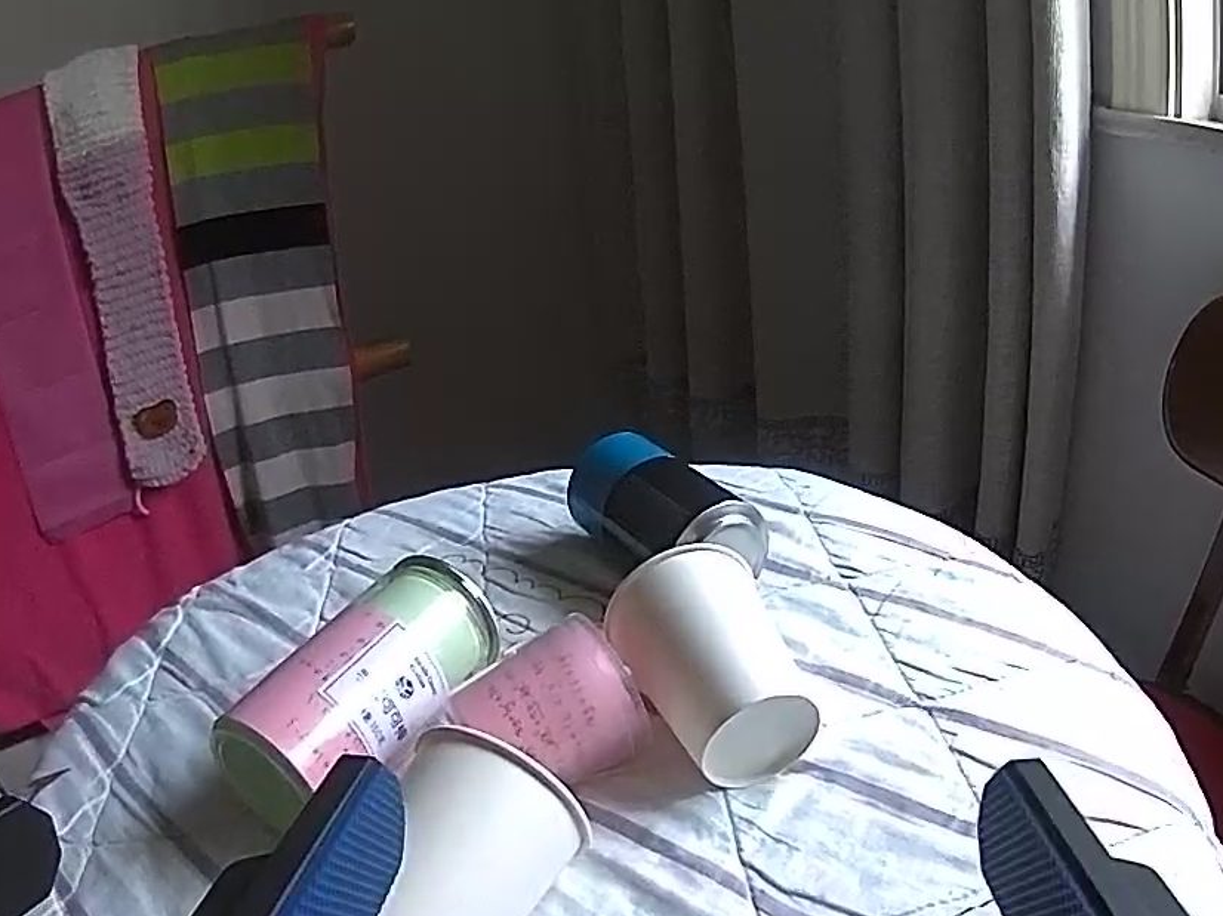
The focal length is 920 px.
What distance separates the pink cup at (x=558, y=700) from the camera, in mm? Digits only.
347
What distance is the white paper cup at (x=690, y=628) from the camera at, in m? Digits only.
0.366
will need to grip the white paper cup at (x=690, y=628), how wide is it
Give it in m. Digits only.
0.058
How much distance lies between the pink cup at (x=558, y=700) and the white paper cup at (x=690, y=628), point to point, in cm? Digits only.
6.0
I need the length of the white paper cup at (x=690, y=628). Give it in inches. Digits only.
4.0
